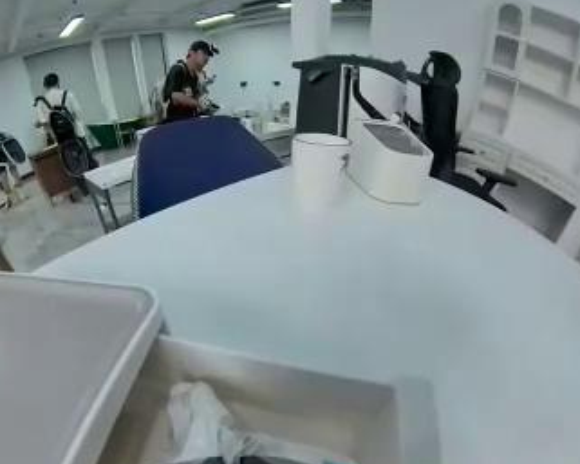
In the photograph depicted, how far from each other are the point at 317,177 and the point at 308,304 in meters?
0.202

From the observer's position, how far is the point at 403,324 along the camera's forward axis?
23.9cm

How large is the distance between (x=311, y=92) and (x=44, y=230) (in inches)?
114.26

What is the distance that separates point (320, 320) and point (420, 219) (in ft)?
0.923

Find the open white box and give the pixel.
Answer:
(420, 414)

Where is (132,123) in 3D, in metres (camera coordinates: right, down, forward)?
(-3.132, -2.489, 5.297)

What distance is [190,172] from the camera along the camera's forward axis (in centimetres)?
63.2

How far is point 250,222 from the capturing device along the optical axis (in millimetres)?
373

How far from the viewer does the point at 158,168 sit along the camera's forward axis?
60.2cm

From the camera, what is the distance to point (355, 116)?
1.816 metres

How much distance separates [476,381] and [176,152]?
0.689 m

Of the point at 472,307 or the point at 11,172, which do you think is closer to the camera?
the point at 472,307

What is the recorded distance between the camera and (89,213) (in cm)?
261.1

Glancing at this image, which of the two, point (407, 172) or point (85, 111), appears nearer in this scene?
point (407, 172)

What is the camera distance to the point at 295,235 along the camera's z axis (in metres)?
0.352

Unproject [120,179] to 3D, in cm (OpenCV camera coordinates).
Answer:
(-90.4, -34.0, 136.3)

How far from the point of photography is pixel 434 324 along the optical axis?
243 millimetres
